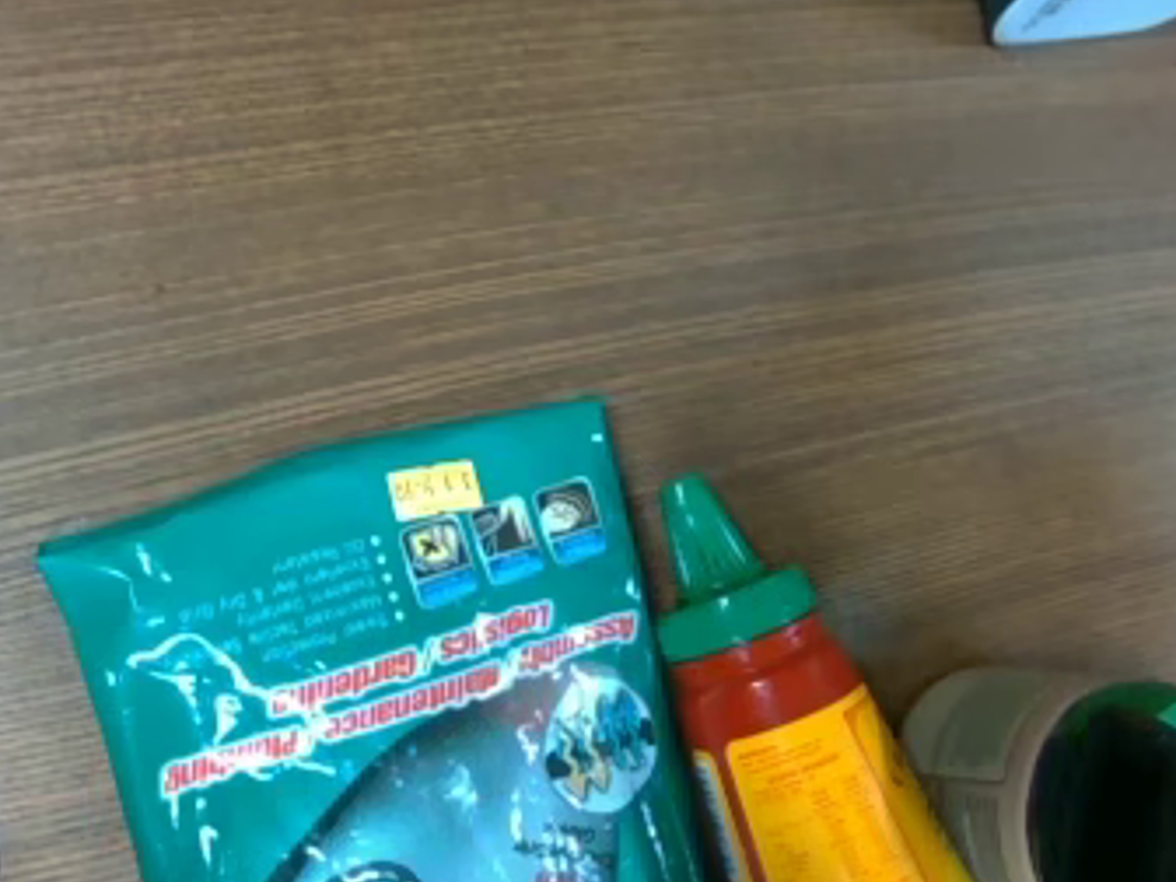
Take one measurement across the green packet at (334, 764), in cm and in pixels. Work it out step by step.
Physical size ≈ 12.8 cm
Endpoints: (126, 815), (660, 686)
Apparent size = sqrt((660 - 126)^2 + (815 - 686)^2) = 549 px
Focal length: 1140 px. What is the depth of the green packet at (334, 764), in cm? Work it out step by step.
Depth = focal length * physical size / apparent size = 1140 * 12.8 / 549 = 26.6 cm
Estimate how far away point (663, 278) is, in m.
0.323
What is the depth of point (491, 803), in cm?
26.6
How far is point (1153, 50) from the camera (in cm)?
39.4
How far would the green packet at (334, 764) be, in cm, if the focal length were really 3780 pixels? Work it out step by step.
Depth = focal length * physical size / apparent size = 3780 * 12.8 / 549 = 88.1 cm
